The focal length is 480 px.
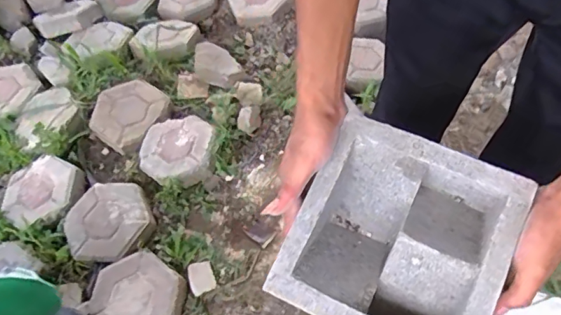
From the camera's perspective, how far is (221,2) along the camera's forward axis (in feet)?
5.640

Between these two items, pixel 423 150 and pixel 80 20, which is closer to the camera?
pixel 423 150

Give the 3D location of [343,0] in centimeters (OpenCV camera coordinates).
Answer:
(6.2, -15.3, 46.4)

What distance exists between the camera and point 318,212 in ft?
1.542

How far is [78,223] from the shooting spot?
1.192m

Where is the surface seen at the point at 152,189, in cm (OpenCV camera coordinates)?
(-33.6, 8.6, 129.0)

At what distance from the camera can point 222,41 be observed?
5.238 ft

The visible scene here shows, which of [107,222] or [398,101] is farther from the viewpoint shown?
[107,222]

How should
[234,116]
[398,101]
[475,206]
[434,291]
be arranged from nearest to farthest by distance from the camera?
1. [434,291]
2. [475,206]
3. [398,101]
4. [234,116]

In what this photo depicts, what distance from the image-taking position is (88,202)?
121.7 cm

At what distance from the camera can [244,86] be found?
140.9 centimetres

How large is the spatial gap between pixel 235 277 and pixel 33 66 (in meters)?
0.957

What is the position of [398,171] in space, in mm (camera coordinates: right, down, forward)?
(121, 14, 486)

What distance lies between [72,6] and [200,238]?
1027 millimetres

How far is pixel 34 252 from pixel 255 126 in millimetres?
623

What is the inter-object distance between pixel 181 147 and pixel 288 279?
2.807ft

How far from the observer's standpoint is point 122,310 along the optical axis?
108.1cm

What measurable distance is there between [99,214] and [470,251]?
0.985 meters

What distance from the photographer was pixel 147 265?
3.712ft

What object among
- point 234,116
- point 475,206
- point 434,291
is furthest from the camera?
point 234,116

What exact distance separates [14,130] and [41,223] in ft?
0.988

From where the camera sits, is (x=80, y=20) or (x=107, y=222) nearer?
(x=107, y=222)

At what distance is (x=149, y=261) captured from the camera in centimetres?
113.6
